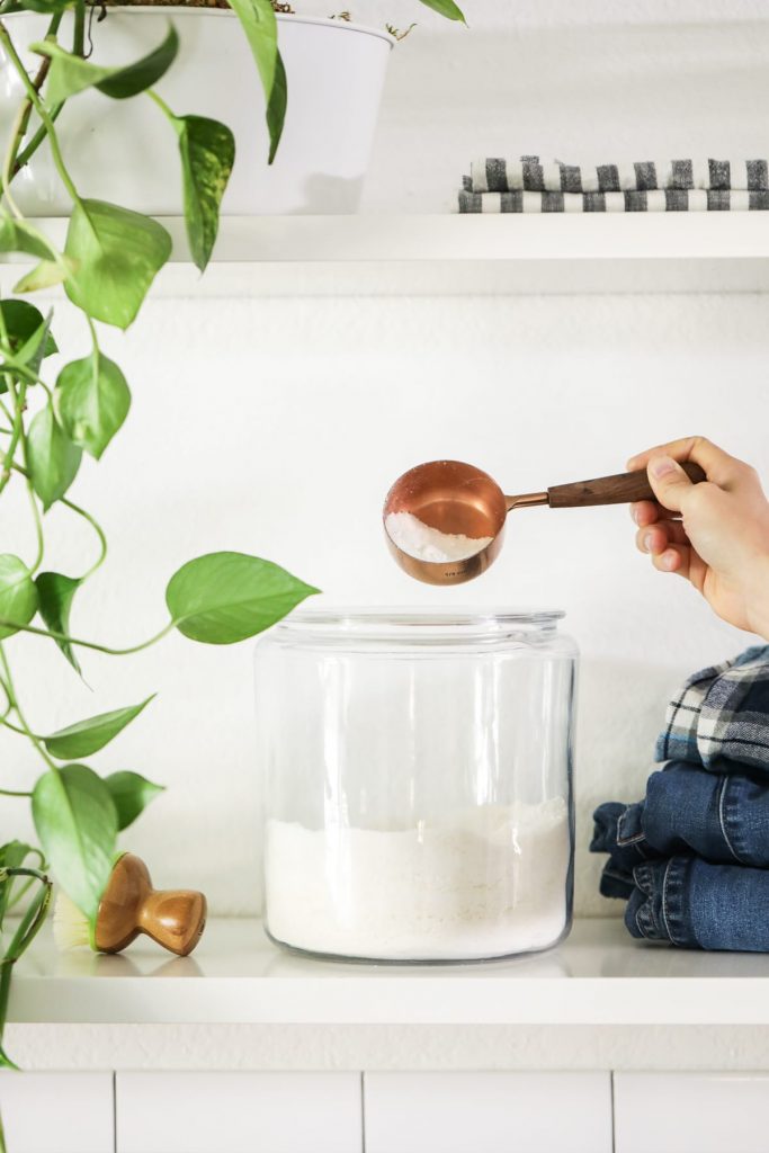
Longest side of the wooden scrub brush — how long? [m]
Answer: That's around 0.090 m.
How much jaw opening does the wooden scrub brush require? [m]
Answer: Around 0.052 m across.
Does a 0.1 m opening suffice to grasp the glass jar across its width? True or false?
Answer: False
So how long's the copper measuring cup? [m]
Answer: close to 0.187 m
